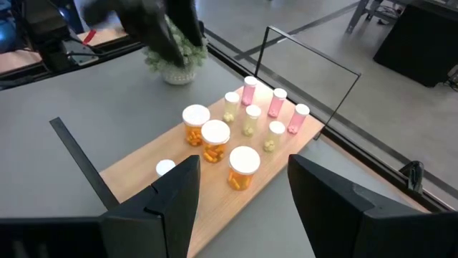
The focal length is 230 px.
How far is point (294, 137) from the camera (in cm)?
45.9
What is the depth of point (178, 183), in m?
0.077
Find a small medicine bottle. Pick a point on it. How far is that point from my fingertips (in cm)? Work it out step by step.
Where the fingertips would meet: at (250, 169), depth ≈ 10.9 cm
Small medicine bottle: at (244, 157), depth ≈ 34.0 cm
Ahead = object depth − fingertip depth = 34.0 − 10.9 = 23.1 cm
Right of the fingertips ≈ 1.3 cm
Down from the fingertips ≈ 2.2 cm
Total distance = √(ahead² + right² + down²) = √(23.1² + 1.3² + 2.2²) = 23.2 cm
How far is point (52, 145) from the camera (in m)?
0.440
